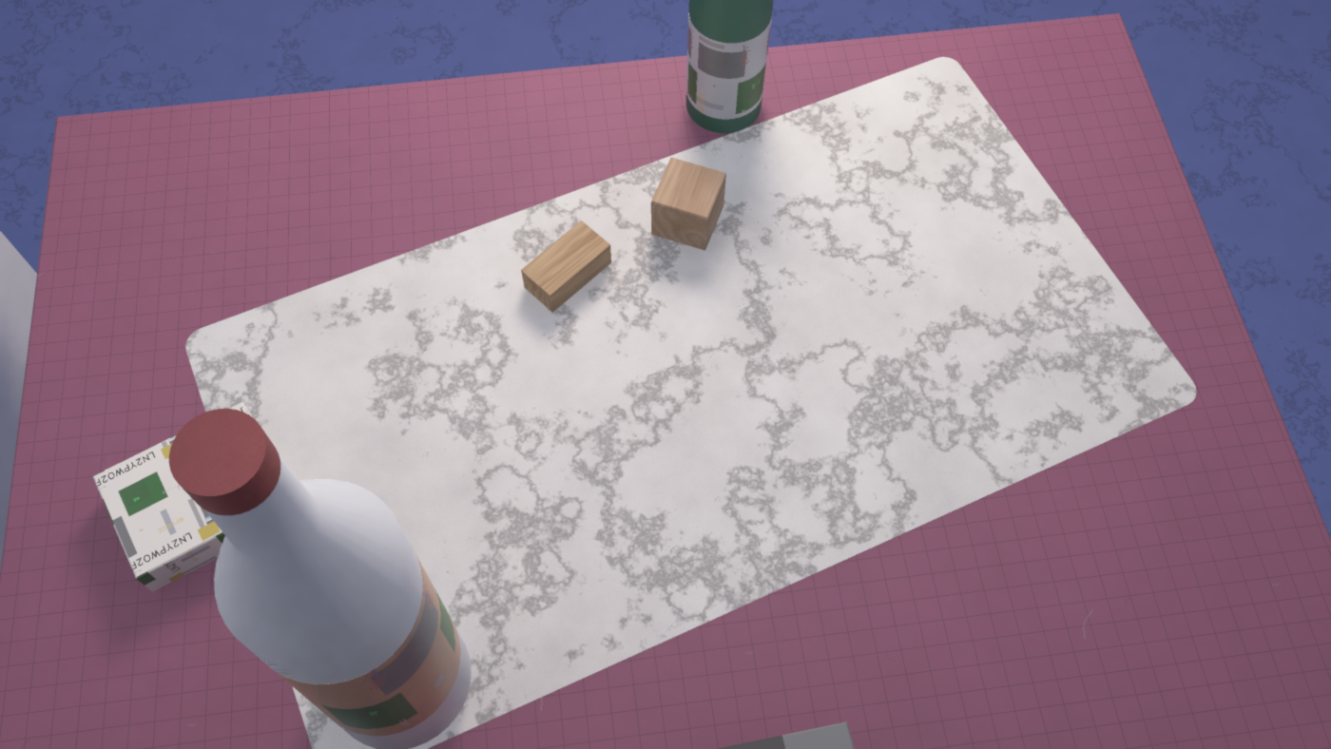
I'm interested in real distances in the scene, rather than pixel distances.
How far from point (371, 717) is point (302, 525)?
0.171m

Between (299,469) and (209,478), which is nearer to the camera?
(209,478)

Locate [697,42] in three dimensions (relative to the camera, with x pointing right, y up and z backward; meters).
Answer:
(0.020, 0.206, -0.751)

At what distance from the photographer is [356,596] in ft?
1.499

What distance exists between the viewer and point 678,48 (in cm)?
171.9

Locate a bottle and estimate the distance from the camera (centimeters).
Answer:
(324, 586), 44.5 centimeters

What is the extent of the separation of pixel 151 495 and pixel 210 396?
3.06 inches

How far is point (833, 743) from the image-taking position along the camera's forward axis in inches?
23.80

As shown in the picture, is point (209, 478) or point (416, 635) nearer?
point (209, 478)

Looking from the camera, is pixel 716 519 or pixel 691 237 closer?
pixel 716 519

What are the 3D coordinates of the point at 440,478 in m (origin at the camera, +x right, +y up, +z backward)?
(-0.130, -0.060, -0.699)

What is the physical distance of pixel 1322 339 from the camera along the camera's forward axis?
1.508m

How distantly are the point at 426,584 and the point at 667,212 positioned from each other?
1.020ft

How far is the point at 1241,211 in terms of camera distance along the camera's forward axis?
5.236 ft

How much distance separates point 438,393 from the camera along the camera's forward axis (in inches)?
28.53

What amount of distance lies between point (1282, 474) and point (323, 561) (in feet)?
1.804

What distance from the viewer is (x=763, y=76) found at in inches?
31.06

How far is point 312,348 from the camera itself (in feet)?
2.421
